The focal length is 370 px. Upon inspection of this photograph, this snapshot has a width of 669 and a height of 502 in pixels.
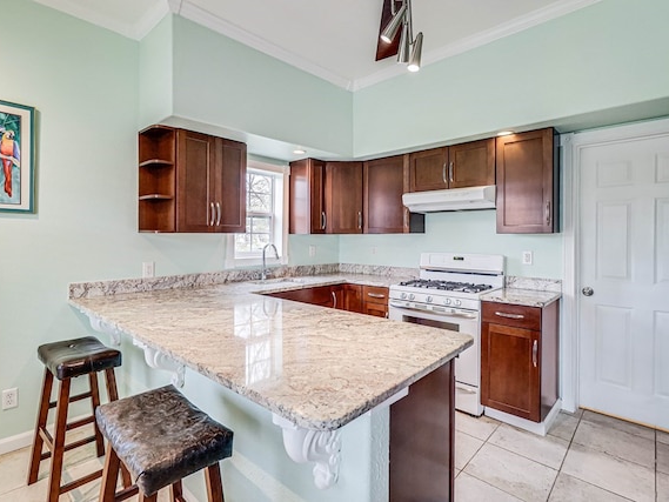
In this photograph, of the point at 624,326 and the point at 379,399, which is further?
the point at 624,326

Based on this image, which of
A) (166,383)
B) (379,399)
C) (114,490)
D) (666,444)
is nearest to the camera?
(379,399)

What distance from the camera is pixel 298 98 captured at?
3.16 meters

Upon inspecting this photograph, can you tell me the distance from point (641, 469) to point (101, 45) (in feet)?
14.5

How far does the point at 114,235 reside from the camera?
8.66 ft

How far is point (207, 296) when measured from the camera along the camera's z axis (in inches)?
99.1

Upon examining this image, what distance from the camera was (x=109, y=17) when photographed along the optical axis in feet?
8.22

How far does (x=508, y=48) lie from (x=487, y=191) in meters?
1.04

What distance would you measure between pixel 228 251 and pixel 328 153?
1333mm

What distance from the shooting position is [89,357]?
1.86 m

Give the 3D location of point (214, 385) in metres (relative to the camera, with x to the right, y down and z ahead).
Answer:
(-0.56, 0.62, 1.68)

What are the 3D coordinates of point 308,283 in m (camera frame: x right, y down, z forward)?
(-0.24, 0.31, 3.40)

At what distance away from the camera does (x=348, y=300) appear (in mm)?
3738

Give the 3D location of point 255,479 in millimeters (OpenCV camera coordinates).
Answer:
(-320, 921, 1465)

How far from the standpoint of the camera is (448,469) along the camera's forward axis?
1.57 m

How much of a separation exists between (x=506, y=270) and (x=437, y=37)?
1.99 metres

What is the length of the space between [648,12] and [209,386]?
3.22 meters

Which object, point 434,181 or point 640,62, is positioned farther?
point 434,181

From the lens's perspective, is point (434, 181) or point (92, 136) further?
point (434, 181)

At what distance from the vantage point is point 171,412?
1389 millimetres

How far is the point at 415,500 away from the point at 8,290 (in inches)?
101

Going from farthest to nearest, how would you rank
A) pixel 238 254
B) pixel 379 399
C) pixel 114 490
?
pixel 238 254 → pixel 114 490 → pixel 379 399

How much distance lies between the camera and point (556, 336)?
296cm
